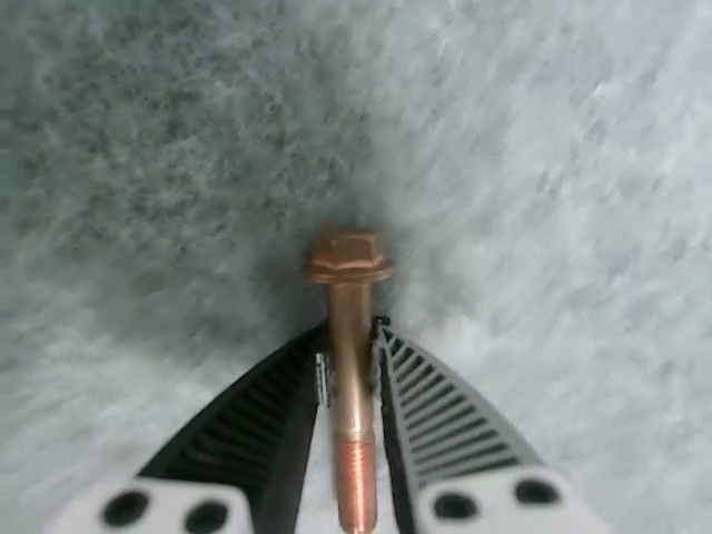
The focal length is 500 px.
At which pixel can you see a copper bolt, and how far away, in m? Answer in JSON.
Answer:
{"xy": [347, 334], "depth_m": 0.104}

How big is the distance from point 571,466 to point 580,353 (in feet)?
0.099

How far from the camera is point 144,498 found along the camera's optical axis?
7.6cm

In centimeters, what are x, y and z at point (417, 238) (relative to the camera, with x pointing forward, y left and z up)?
(10.4, -1.3, 0.6)

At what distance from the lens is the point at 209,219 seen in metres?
0.094

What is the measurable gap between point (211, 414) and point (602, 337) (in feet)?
0.291

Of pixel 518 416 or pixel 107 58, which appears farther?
pixel 518 416

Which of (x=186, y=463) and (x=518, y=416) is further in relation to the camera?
(x=518, y=416)

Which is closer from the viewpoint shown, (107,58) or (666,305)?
(107,58)

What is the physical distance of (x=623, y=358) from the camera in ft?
0.396

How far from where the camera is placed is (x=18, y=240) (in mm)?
89

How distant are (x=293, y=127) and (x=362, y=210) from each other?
21 mm

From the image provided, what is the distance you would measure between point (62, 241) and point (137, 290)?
0.050 feet

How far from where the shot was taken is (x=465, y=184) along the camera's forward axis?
103 mm

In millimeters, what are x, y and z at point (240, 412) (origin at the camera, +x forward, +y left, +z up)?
(94, 22, -27)

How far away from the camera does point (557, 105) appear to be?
0.339 ft

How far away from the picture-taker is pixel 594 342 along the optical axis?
11.8 cm

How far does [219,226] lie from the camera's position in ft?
0.312
